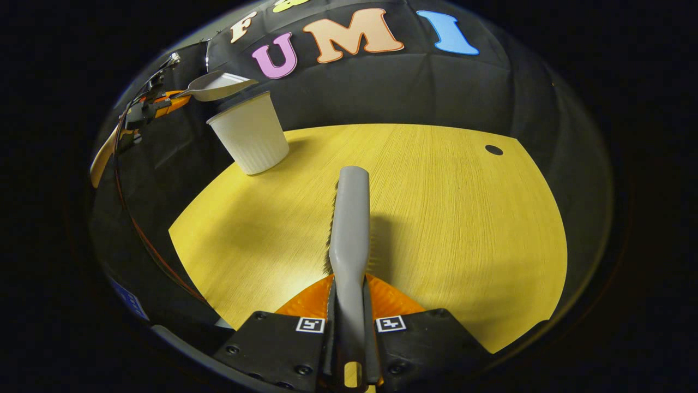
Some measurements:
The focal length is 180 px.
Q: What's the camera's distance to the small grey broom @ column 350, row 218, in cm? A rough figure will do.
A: 14 cm
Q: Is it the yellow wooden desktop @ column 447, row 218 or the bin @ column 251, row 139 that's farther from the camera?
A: the bin
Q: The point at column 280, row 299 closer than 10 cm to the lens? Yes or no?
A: no
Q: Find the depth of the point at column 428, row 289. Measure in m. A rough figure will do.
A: 0.15 m
